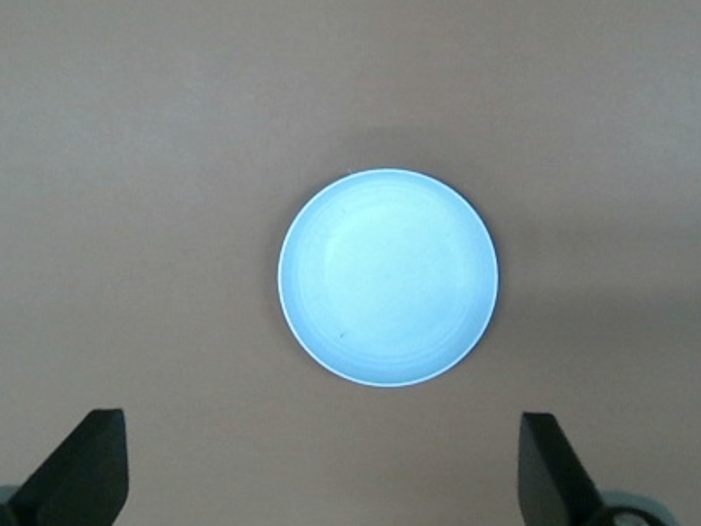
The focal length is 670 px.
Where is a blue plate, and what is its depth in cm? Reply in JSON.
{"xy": [387, 260], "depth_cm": 62.0}
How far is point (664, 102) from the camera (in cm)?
61.6
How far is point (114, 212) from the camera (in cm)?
62.9
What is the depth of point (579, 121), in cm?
61.8
